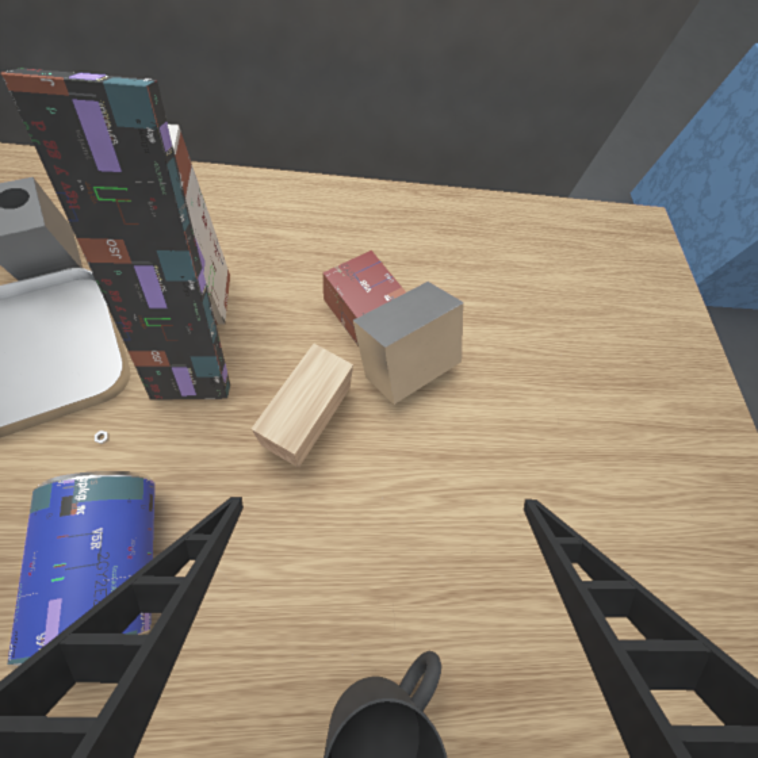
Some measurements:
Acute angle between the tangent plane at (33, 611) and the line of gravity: 70°
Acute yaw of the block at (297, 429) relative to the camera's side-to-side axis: 61°
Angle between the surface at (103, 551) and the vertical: 55°
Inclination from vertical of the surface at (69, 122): 22°
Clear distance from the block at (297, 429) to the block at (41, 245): 26.1cm
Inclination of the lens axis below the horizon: 65°
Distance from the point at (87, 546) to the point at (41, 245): 28.8cm
